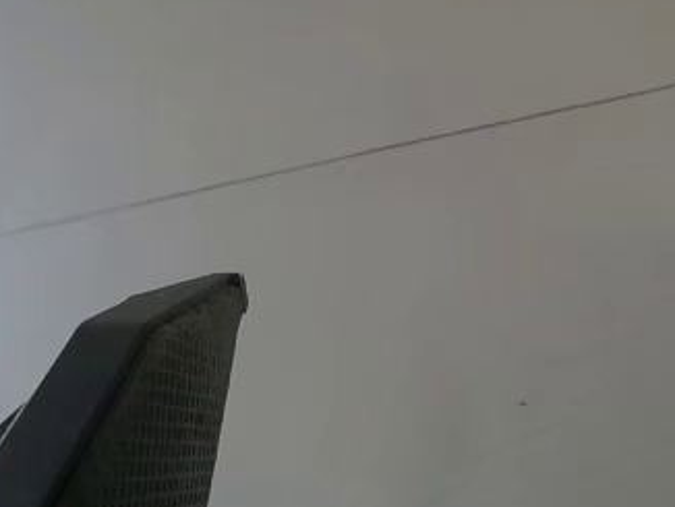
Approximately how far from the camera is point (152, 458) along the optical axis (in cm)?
7.5

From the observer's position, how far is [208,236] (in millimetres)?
279

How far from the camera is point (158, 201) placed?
0.985 feet

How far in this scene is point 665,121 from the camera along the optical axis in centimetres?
25.2

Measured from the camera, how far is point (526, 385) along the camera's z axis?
0.670 feet

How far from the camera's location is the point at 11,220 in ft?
1.040

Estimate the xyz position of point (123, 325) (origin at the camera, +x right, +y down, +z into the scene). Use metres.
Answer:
(-0.020, 0.007, 0.079)

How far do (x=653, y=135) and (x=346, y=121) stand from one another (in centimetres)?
10.7

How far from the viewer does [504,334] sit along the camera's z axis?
0.716 ft

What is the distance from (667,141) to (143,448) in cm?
21.6

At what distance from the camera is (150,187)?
307 millimetres

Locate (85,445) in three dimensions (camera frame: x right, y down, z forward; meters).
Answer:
(-0.019, 0.015, 0.065)

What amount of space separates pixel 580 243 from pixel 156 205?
0.149 m

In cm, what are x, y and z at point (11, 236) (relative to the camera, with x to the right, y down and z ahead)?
(-11.6, -0.6, 31.1)

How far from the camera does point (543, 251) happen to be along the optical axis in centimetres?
23.3
